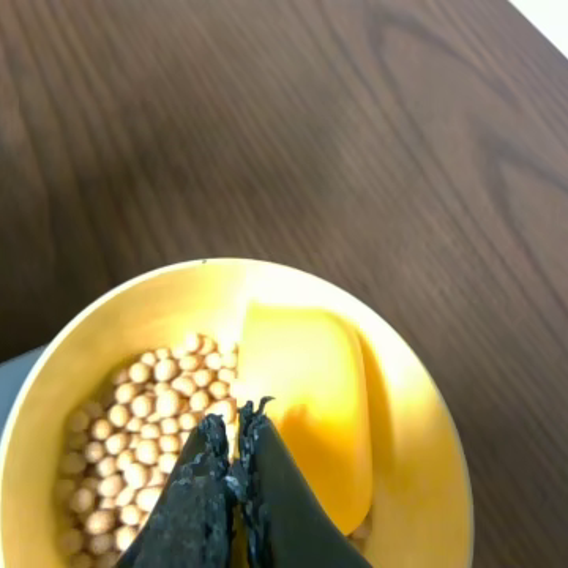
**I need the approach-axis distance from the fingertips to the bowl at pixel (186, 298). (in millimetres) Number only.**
63

